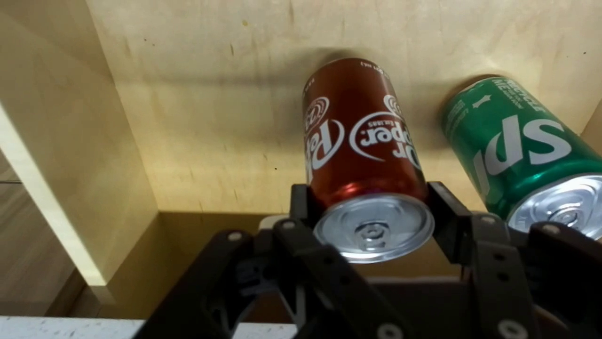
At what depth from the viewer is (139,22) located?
21.8 centimetres

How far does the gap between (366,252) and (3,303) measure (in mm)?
274

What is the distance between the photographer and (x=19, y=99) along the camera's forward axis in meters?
0.164

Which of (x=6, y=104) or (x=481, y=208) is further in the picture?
(x=481, y=208)

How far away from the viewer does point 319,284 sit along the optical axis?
0.275 feet

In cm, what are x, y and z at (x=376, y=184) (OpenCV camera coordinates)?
(3.0, 0.8, 14.1)

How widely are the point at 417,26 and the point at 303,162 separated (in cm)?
12.9

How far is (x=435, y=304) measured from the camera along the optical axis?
0.086m

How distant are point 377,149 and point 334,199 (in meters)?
0.031

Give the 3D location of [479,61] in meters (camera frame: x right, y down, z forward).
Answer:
(0.115, -0.068, 0.226)

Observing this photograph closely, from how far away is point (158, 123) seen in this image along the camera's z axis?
0.262 meters

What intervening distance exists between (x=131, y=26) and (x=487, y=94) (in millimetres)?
227

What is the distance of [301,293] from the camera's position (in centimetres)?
9.9

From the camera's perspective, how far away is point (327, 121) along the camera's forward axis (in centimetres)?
17.3

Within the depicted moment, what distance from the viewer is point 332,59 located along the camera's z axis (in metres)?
0.228

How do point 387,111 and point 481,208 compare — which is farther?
point 481,208

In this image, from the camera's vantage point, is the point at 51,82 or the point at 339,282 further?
the point at 51,82
